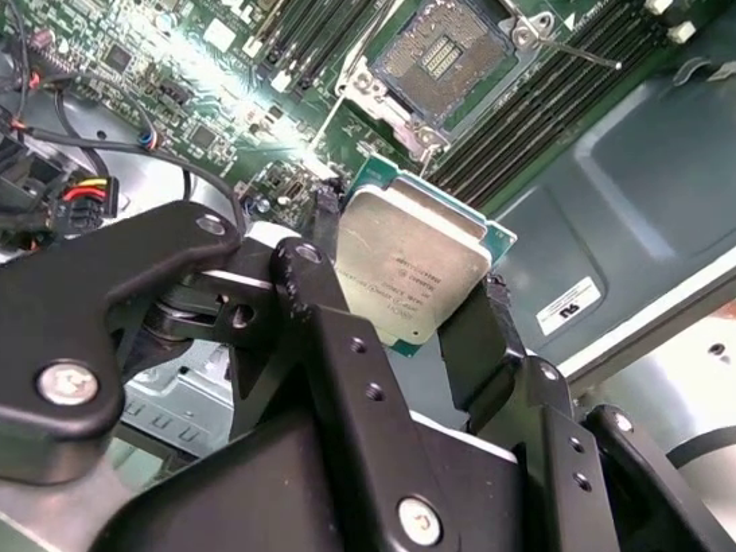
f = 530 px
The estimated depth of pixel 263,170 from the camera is 322 millimeters.
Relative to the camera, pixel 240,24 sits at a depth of 277 millimeters.
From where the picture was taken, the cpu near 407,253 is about 145 millimeters away.
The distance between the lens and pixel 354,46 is 281 millimeters.
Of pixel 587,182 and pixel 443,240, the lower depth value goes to pixel 443,240.
